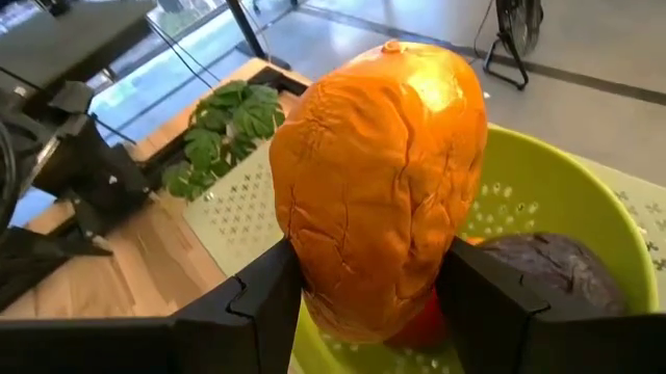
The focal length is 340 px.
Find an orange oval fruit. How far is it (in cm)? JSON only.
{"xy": [380, 197], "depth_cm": 7.5}
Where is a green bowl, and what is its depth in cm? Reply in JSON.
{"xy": [567, 192], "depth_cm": 15.5}
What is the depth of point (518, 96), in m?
1.623
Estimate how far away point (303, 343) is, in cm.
14.5
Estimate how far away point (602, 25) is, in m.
1.763
